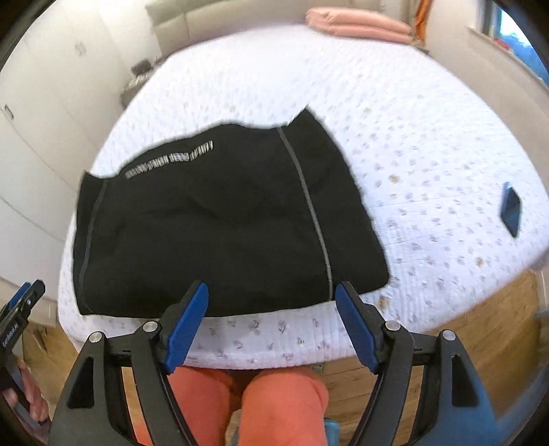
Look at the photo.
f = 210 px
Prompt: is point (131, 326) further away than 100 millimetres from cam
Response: Yes.

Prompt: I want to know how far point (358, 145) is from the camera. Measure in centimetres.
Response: Roughly 35.8 centimetres.

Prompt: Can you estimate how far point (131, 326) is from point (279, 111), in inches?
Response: Roughly 20.6 inches.

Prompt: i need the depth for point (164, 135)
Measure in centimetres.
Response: Roughly 46.8 centimetres.

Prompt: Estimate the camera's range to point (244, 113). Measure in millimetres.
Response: Roughly 452 millimetres.

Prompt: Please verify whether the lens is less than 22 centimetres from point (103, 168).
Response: No.

